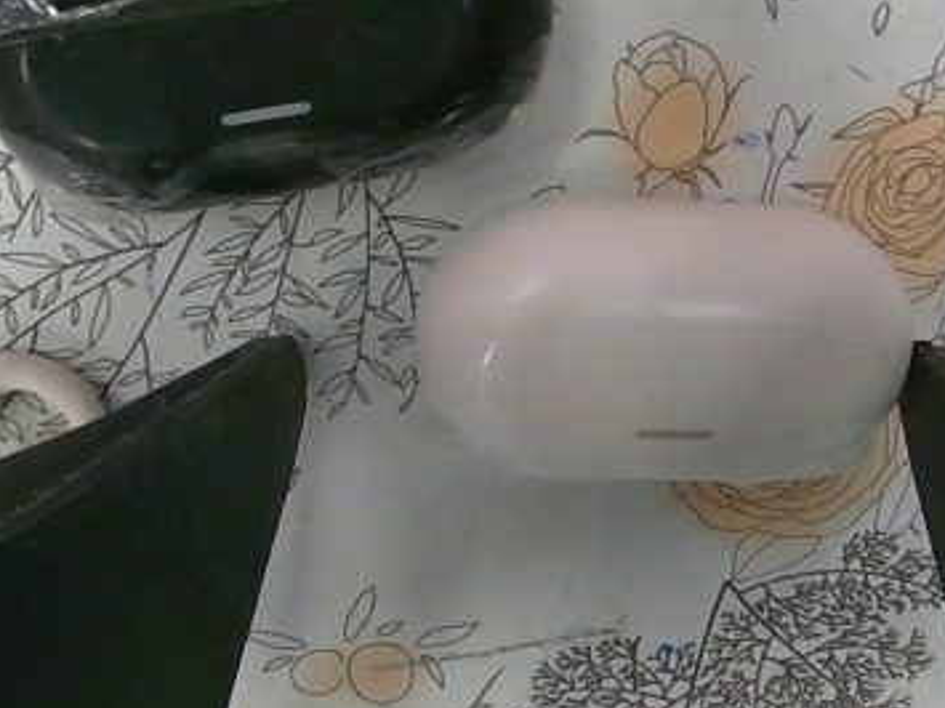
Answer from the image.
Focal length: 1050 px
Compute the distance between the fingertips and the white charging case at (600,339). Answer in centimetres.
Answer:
1.8
